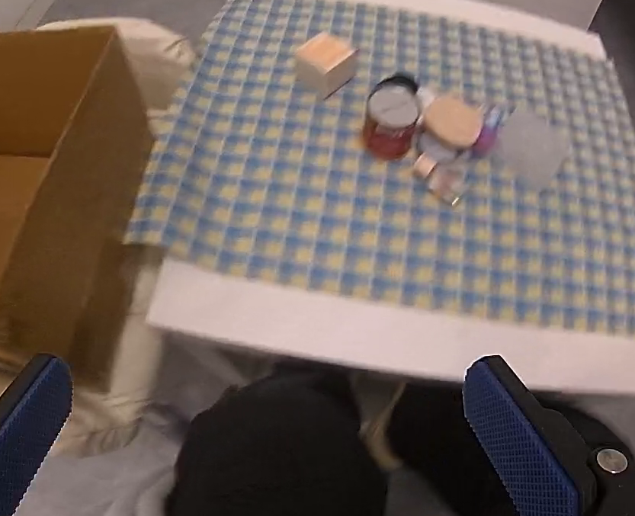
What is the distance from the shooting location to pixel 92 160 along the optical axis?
35.9cm

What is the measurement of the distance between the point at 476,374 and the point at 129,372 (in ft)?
1.480

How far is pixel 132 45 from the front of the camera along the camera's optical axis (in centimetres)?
49.8

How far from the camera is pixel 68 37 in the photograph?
1.136 ft

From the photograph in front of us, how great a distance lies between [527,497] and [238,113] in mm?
521

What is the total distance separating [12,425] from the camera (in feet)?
0.259

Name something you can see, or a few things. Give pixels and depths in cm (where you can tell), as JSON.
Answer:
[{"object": "clear plastic tub", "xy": [537, 149]}, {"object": "round tan lid", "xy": [453, 123], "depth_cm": 50.7}, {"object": "small tan box", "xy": [327, 63], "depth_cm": 51.2}, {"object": "red can", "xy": [389, 128], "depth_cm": 46.9}]

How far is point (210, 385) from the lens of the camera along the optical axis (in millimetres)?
872

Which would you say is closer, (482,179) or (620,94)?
(482,179)

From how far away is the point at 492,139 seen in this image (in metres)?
0.523

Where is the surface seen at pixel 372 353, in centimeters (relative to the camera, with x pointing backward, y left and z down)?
(-44.4, -5.3, 9.1)

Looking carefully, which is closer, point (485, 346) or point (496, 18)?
point (485, 346)

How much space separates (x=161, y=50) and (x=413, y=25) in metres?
0.354

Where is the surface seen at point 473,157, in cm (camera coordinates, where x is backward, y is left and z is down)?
(-52.7, -18.6, -11.5)

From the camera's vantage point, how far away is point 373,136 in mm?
493

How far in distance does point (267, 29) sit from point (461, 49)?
0.900ft

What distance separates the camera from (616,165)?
53.6 cm

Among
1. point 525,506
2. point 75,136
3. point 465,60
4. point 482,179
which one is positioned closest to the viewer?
point 525,506
